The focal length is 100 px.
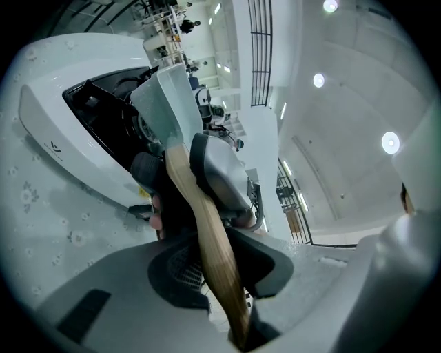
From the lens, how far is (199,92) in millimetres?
2871
